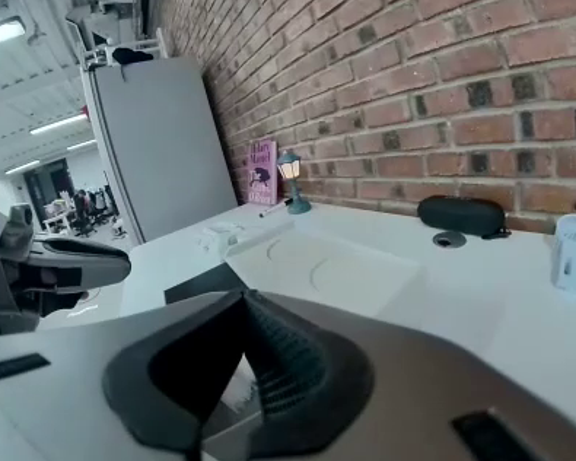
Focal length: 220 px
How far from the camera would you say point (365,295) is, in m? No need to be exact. roughly 0.22 m
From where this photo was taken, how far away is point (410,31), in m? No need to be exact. roughly 0.30 m
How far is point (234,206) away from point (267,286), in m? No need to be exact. roughly 0.89 m
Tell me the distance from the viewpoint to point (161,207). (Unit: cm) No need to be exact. roughly 87 cm
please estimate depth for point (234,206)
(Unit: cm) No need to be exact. roughly 110 cm
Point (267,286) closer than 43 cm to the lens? yep
